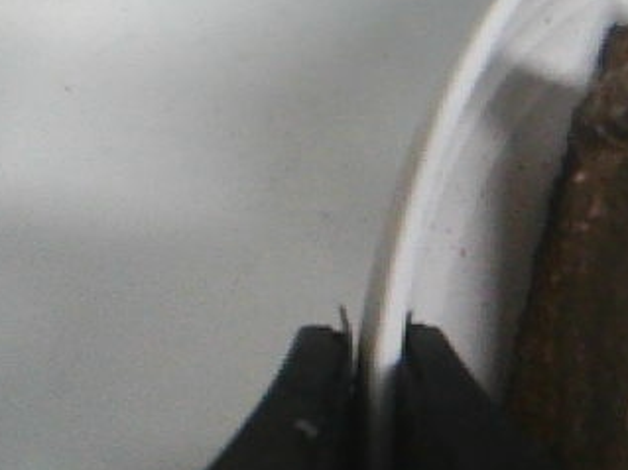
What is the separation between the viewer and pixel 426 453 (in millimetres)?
94

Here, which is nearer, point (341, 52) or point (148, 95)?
point (148, 95)

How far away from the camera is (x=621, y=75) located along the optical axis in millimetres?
144

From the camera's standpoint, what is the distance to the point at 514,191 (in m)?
0.163

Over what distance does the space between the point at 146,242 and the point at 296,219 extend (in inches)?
1.62

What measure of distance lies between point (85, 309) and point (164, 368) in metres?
0.022

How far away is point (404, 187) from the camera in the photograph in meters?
0.120

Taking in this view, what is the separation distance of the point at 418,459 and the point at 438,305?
5.8cm

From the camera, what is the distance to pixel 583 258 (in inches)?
5.74

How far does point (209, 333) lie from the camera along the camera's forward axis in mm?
221

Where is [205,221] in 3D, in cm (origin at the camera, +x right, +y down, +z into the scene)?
(-2.5, -0.3, 22.5)

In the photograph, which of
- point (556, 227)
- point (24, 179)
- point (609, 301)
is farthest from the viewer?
point (24, 179)

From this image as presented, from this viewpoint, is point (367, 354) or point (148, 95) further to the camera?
point (148, 95)

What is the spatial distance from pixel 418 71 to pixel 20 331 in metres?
0.133

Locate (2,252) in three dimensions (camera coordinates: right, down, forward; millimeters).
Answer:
(-62, 3, 197)

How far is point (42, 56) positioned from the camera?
8.17 inches

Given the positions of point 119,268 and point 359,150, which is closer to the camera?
point 119,268

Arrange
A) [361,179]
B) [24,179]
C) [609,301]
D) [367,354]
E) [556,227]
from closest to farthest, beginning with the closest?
[367,354] → [609,301] → [556,227] → [24,179] → [361,179]

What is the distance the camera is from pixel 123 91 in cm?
21.7

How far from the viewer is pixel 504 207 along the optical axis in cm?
16.2

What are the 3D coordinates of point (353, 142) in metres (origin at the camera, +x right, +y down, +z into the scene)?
(0.010, -0.025, 0.255)

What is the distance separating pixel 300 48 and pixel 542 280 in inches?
4.55
